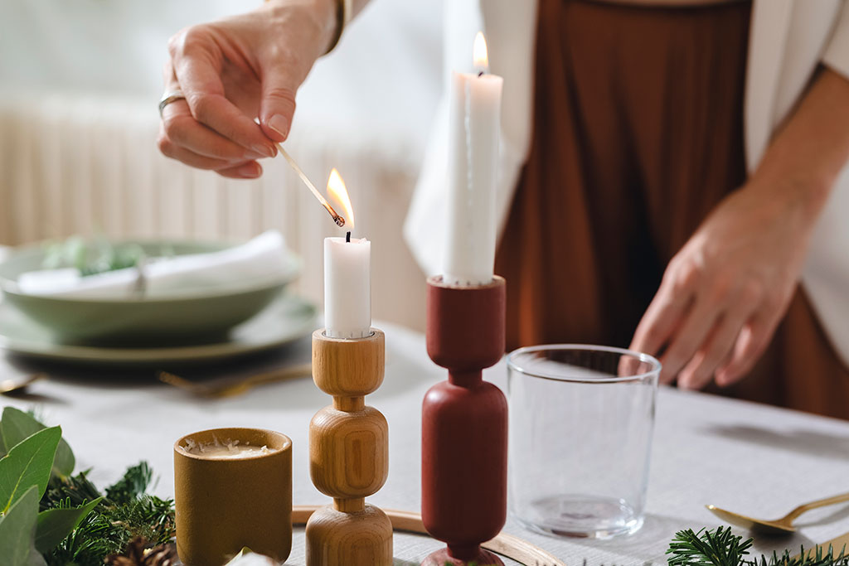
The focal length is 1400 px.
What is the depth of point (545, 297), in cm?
116.8
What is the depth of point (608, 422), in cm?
68.8
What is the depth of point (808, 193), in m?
0.971
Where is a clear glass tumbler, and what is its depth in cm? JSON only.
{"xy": [579, 437], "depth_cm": 69.0}
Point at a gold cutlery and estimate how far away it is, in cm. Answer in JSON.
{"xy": [235, 384], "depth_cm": 91.4}
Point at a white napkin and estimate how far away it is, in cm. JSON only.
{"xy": [175, 273], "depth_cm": 97.5}
